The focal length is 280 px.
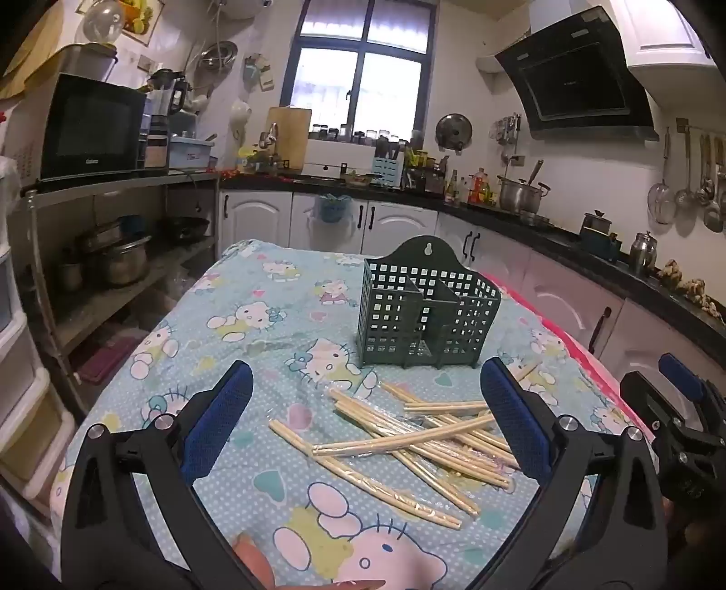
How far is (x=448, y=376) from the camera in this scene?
34.9 centimetres

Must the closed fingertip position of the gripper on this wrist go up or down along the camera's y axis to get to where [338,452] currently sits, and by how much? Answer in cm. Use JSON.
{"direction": "down", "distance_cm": 10.8}

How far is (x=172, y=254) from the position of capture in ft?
3.403

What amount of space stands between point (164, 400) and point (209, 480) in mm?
110

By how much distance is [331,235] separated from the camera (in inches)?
60.20

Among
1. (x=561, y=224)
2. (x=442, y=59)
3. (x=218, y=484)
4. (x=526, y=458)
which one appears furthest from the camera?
(x=442, y=59)

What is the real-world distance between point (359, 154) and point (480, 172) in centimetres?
87.2

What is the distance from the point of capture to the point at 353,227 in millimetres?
1521

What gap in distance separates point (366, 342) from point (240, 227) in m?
1.363

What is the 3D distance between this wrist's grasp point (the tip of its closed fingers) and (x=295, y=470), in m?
0.144

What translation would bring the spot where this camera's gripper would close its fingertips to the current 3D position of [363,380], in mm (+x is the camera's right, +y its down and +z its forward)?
(1, 74, 192)

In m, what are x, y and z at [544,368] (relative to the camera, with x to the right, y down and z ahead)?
(0.299, 0.130, 0.377)

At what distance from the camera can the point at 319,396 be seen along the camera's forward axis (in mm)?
284

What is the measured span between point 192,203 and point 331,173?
100.2 centimetres

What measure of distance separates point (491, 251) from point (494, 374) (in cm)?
105.1

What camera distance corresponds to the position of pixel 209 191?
131.0cm

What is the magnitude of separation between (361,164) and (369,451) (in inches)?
78.07

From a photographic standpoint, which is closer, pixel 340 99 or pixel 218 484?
pixel 218 484

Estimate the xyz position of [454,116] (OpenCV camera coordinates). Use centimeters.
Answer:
(70.0, -131.6, 175.5)

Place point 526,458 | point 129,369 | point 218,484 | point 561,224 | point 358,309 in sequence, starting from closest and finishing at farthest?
point 526,458 → point 218,484 → point 129,369 → point 358,309 → point 561,224

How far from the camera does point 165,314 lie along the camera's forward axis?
0.986 metres

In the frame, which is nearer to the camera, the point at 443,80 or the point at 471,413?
the point at 471,413

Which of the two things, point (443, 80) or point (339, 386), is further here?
point (443, 80)

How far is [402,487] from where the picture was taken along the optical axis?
0.627 feet

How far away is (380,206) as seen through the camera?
1.497m

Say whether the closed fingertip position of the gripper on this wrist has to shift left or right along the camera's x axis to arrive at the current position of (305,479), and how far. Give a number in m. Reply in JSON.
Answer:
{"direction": "left", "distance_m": 0.047}

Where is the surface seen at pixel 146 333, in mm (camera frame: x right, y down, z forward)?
(-729, 150, 732)
